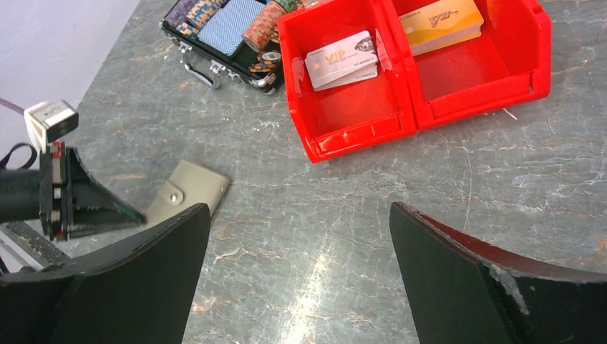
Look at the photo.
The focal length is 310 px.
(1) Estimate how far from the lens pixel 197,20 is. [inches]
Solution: 20.1 in.
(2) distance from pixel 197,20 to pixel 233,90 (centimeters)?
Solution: 14.6 cm.
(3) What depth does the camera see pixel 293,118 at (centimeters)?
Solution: 32.7 cm.
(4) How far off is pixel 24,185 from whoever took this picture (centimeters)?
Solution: 32.0 cm.
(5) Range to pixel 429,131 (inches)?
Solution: 13.5 in.
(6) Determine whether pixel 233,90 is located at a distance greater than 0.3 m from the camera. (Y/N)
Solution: Y.
